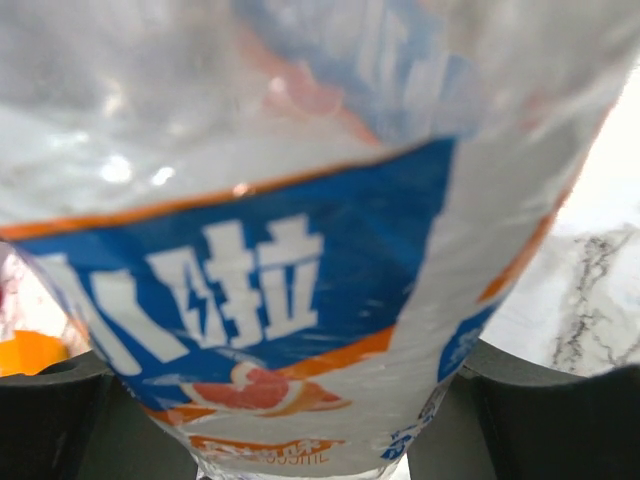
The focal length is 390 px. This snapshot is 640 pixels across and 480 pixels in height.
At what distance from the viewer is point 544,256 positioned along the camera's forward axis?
19.9 cm

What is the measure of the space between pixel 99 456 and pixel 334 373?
4.6 centimetres

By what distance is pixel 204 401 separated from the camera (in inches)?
2.57

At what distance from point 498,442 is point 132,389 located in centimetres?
6.2

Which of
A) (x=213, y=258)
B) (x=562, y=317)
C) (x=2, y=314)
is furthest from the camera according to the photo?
(x=2, y=314)

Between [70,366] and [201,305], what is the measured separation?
0.136ft

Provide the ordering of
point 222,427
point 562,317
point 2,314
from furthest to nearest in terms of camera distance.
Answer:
point 2,314
point 562,317
point 222,427

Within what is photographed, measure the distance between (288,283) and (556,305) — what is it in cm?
18.7

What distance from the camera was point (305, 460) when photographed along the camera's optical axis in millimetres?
81

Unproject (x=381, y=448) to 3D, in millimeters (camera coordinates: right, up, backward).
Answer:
(12, -43, -81)

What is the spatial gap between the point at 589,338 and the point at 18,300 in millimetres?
619

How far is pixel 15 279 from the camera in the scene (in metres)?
0.526

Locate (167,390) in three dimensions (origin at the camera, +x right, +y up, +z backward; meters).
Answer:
(-0.026, -0.024, -0.064)

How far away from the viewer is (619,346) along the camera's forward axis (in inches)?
6.94

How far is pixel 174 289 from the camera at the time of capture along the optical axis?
51mm

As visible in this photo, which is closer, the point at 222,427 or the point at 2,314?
the point at 222,427

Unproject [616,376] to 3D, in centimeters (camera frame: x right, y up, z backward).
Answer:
(2.9, -1.3, -3.8)

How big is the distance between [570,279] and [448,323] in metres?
0.168

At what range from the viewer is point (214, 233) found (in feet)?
0.156

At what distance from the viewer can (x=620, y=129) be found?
0.192 m

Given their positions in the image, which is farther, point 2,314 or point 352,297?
point 2,314

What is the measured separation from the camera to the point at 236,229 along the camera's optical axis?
0.155 feet

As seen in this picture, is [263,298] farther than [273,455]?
No
